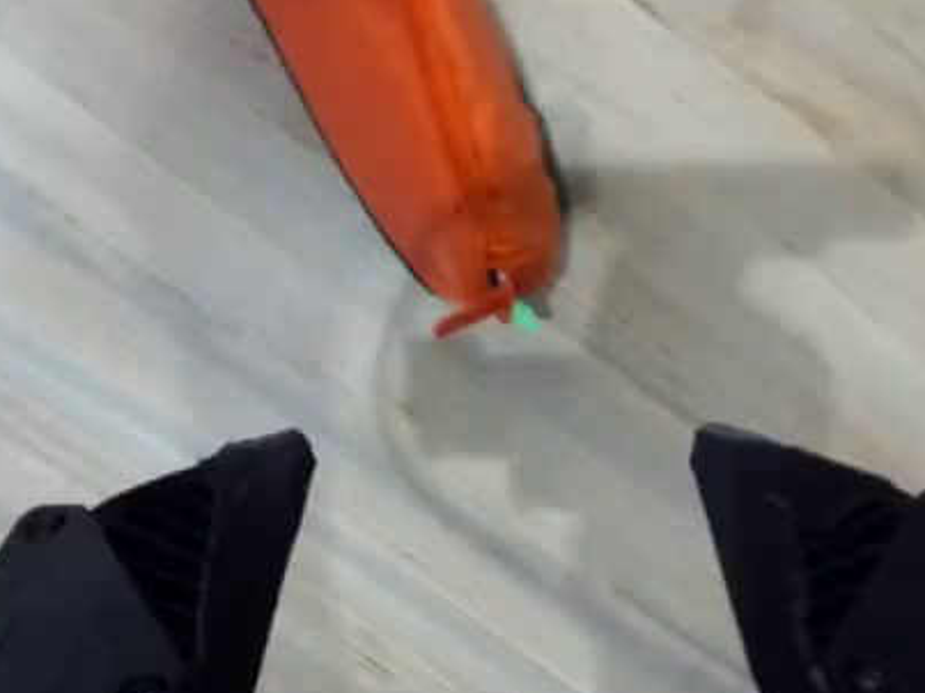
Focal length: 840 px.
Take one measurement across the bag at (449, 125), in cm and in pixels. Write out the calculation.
Real size ≈ 8.3 cm
Edges: (344, 180), (523, 87)
Size in pixels = √((523 - 344)² + (180 - 87)²) = 202 px
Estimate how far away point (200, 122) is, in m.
0.382
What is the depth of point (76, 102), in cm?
38.4
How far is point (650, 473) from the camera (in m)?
0.404
